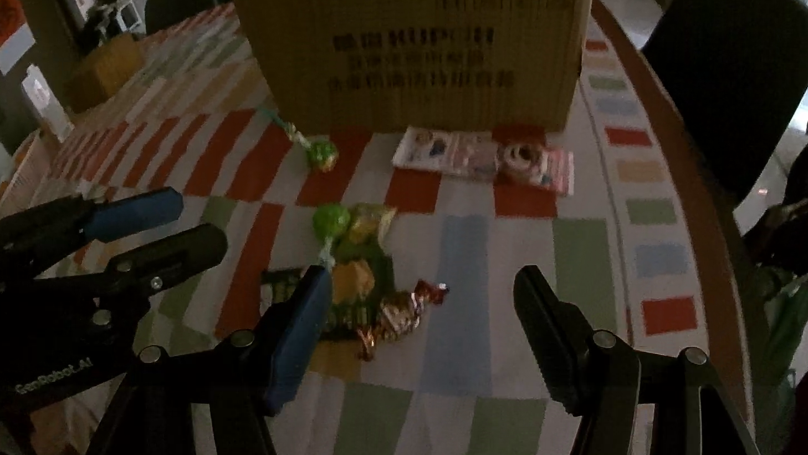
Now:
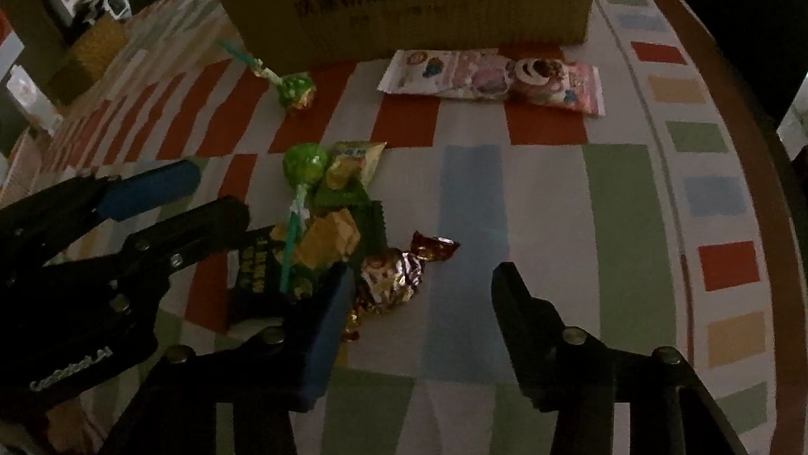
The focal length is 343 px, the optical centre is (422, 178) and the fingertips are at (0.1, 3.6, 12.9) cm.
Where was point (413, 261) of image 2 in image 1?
[418, 300]
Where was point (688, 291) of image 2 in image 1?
[630, 335]
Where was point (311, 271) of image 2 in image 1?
[336, 306]
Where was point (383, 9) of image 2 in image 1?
[400, 94]
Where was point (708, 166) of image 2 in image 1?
[659, 236]
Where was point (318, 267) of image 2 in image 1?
[342, 302]
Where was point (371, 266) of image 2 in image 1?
[388, 303]
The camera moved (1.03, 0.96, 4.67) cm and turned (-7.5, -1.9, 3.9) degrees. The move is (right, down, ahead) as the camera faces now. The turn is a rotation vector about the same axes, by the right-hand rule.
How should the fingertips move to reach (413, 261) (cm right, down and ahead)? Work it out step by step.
Match in image 1: (418, 300)
Lens distortion: small
Without the rotation = (418, 300) rotated by (7.5, 1.9, -3.9) degrees = (436, 251)
Shift in x = 436 - 413 = 23 px
Pixels from centre = 436 - 422 = 14 px
Depth = (focal length × move right - pixels from centre × move ahead) / shift = (343 × 1.03 - 14 × 4.67) / 23 = (353.29 - 65.38) / 23 = 287.91 / 23 = 12.5 cm
Right of the camera = (x - centre x) × depth / focal length = (413 - 422) × 12.5 / 343 = -0.3 cm
Down from the camera = (y - centre y) × depth / focal length = (261 - 178) × 12.5 / 343 = 3.0 cm
Offset = (right, down, depth) - fingertips = (-0.3, 3.0, 12.5) - (0.1, 3.6, 12.9) = (-0.4, -0.6, -0.4) cm
Between the fingers? yes
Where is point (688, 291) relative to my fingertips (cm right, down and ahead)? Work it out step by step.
Match in image 1: (630, 335)
Lens distortion: too large to triangulate
Depth ≈ 11.1 cm
Right of the camera ≈ 11.7 cm
Down from the camera ≈ 5.0 cm
Offset = (right, down, depth) - fingertips = (11.7, 5.0, 11.1) - (0.1, 3.6, 12.9) = (11.6, 1.4, -1.8) cm
Between the fingers? no
